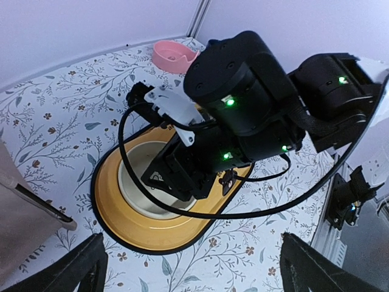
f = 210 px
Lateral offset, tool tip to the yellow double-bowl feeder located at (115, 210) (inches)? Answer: Roughly 4.2in left for the yellow double-bowl feeder located at (115, 210).
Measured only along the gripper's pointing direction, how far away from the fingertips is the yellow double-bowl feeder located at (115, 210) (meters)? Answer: Around 0.133m to go.
